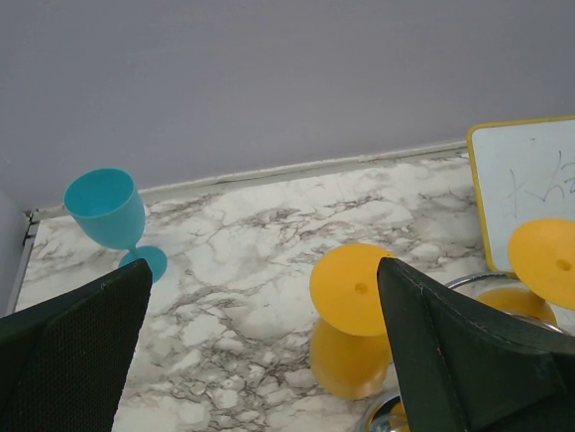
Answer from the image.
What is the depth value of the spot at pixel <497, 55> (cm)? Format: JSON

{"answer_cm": 62.5}

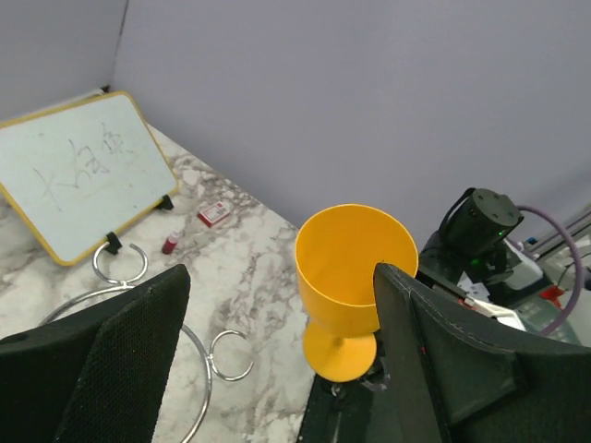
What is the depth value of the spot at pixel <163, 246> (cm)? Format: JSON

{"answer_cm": 65.6}

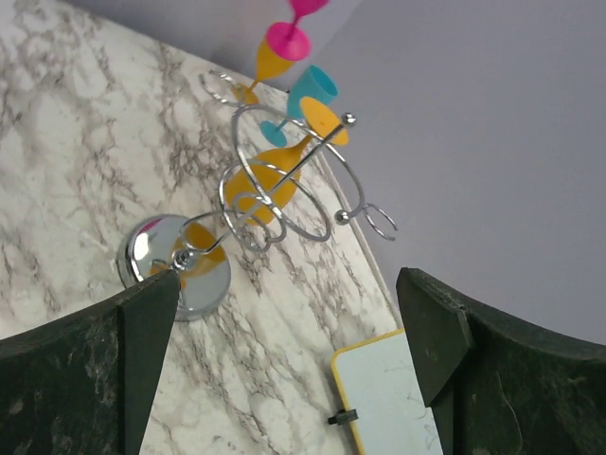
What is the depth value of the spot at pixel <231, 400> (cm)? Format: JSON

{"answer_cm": 44.2}

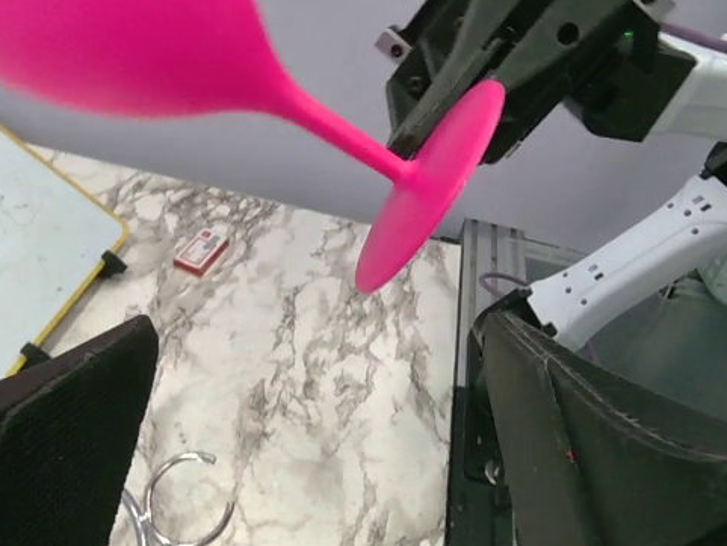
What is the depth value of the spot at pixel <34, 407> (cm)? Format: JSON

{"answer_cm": 8.8}

